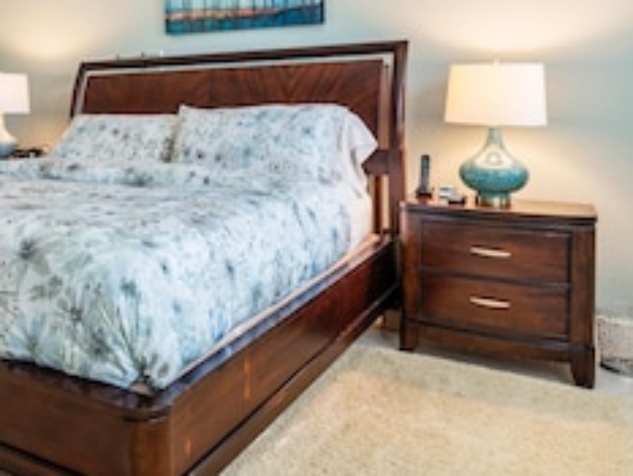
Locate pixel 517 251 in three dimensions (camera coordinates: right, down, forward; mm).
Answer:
(722, 15, 3118)

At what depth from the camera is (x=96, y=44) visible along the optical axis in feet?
14.3

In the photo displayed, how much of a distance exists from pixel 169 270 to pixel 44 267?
33 centimetres

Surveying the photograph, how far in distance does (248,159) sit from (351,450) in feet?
4.38

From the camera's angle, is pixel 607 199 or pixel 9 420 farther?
pixel 607 199

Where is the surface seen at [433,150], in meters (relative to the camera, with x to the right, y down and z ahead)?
(0.53, -0.45, 3.71)

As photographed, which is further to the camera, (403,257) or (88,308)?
(403,257)

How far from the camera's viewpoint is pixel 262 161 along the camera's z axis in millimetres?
3213

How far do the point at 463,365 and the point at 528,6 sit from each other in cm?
159

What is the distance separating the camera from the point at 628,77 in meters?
3.34

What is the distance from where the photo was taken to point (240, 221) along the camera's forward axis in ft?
7.44

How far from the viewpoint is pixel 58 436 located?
5.88 feet

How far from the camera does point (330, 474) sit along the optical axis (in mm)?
2252

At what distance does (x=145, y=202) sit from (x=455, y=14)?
190cm

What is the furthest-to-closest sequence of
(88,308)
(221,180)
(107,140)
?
(107,140)
(221,180)
(88,308)

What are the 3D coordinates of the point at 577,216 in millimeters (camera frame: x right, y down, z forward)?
(917, -122, 3051)

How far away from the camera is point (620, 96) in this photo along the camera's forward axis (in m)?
3.37

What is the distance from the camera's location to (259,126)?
10.9 ft

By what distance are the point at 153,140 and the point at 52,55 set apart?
1.59 meters

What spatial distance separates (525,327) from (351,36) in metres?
1.60

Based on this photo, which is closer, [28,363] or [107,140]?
[28,363]

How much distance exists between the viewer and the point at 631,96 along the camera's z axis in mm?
3352

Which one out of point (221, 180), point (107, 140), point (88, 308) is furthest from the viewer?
point (107, 140)
